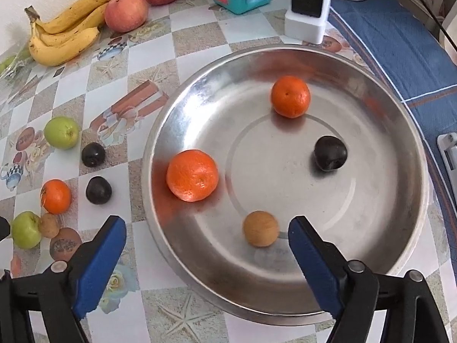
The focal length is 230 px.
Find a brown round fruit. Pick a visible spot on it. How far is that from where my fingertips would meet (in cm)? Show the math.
Where the fingertips would meet: pixel (207, 220), depth ~ 12.9 cm
Brown round fruit: pixel (260, 226), depth ~ 15.3 cm
Forward = object depth - fingertip depth = 15.3 - 12.9 = 2.4 cm
Right of the fingertips ~ 3.7 cm
Down from the fingertips ~ 1.2 cm
Straight-line distance = sqrt(forward**2 + right**2 + down**2) = sqrt(2.4**2 + 3.7**2 + 1.2**2) = 4.6 cm
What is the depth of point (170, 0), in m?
0.337
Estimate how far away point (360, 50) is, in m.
0.220
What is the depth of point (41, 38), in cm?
33.5
